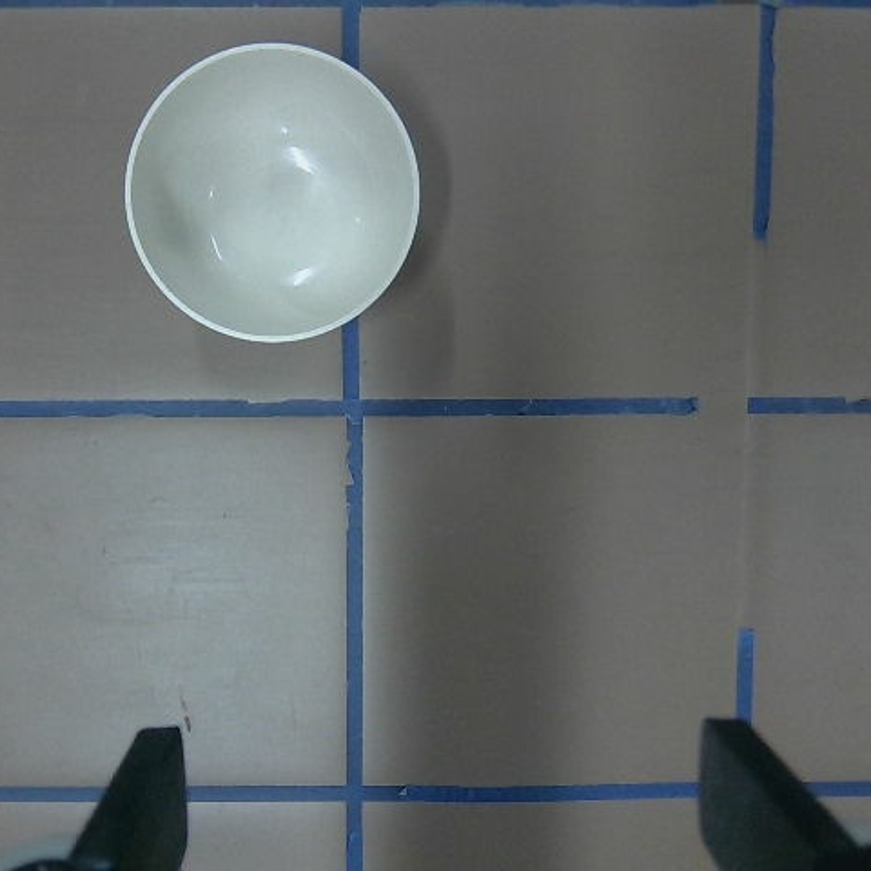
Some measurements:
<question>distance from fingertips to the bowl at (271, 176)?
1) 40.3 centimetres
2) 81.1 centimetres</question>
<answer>1) 40.3 centimetres</answer>
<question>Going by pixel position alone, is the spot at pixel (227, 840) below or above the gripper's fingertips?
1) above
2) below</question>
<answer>2) below</answer>
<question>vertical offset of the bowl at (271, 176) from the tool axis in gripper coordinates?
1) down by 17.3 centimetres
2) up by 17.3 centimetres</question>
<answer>2) up by 17.3 centimetres</answer>
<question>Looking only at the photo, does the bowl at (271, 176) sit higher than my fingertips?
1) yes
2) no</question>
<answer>1) yes</answer>
